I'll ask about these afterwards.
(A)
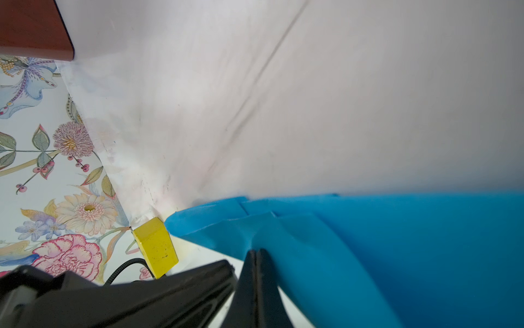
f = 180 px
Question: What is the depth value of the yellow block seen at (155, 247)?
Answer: approx. 22.0 cm

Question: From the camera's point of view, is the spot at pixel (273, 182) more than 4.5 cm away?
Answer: yep

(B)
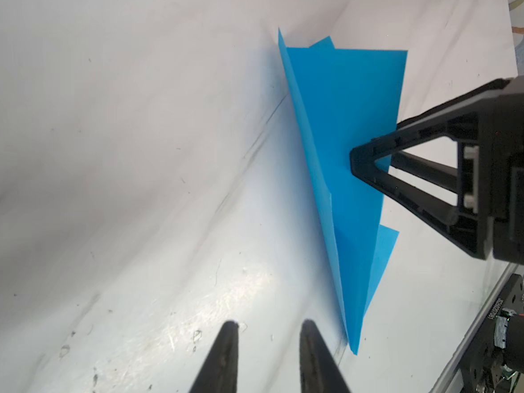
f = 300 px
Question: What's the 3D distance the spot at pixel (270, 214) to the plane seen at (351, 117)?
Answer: approx. 7.5 cm

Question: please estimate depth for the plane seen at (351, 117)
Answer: approx. 17.7 cm

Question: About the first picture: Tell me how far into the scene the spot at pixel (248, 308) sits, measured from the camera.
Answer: approx. 5.9 cm

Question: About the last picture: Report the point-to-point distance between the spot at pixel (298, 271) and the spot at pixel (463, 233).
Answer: approx. 10.1 cm

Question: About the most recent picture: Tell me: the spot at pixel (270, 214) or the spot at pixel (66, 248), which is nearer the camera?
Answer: the spot at pixel (66, 248)

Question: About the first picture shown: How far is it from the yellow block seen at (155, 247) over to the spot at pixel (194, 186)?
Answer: approx. 14.9 cm

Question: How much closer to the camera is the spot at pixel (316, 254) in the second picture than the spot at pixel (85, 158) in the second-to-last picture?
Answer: 29.6 cm

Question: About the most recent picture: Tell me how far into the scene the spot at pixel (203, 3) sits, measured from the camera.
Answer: approx. 15.7 cm

